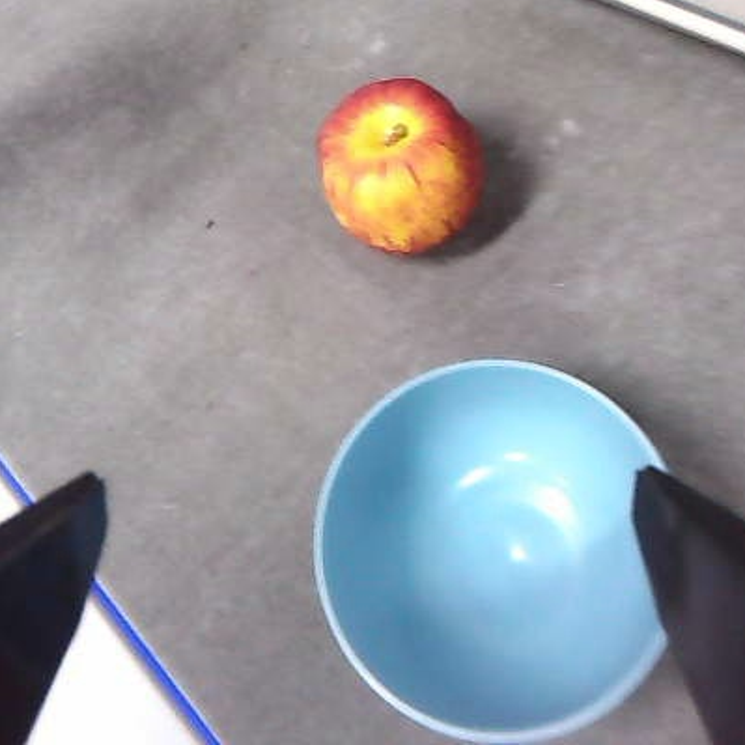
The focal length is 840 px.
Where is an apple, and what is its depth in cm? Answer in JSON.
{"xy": [398, 152], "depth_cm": 35.2}
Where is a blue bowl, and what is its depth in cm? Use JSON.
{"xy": [486, 585], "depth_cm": 31.2}
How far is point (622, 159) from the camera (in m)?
0.389
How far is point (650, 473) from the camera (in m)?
0.119
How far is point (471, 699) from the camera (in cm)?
27.4
